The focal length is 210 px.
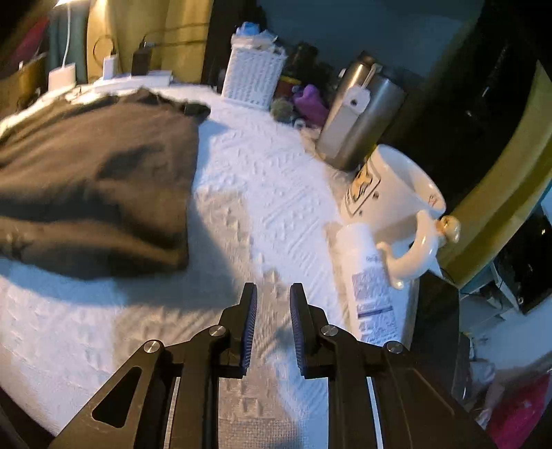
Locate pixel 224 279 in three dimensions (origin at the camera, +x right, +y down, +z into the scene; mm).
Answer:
(-34, 31, 143)

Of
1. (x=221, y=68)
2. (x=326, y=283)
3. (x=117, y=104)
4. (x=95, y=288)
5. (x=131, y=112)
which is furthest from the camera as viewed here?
(x=221, y=68)

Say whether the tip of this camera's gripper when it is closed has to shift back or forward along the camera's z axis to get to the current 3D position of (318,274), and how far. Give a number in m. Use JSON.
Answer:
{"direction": "forward", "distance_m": 0.038}

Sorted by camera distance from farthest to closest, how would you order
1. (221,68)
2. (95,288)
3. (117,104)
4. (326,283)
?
(221,68) → (117,104) → (326,283) → (95,288)

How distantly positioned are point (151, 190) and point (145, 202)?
18 mm

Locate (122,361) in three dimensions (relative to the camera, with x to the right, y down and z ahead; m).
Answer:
(-0.092, 0.076, 0.087)

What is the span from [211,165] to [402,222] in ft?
0.649

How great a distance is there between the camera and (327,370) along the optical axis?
2.43 inches

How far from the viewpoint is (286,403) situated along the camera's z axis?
0.102 metres

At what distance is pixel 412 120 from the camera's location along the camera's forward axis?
20.96 inches

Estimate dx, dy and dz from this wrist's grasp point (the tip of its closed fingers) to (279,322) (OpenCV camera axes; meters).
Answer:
(0.003, 0.022, 0.006)

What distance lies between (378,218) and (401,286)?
66 millimetres

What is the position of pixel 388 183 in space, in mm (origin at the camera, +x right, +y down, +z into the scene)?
(99, -45, 160)

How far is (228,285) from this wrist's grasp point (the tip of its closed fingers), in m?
0.035

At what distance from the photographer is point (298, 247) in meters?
0.179

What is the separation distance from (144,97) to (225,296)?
0.362 metres

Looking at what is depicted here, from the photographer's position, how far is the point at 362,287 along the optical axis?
0.470 feet

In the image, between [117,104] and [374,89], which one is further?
[117,104]

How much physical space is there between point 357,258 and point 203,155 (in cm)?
19.1

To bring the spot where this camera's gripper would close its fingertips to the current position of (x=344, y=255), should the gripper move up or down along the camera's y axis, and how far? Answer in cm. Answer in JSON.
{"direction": "up", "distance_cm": 2.0}

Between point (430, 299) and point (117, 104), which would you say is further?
point (117, 104)

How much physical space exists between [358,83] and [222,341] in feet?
0.900

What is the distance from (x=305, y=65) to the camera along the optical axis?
510 mm

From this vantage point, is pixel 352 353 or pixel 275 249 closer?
pixel 352 353

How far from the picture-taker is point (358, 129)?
0.731 feet

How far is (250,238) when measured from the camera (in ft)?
0.558

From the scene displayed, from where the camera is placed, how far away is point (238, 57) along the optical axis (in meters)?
0.269
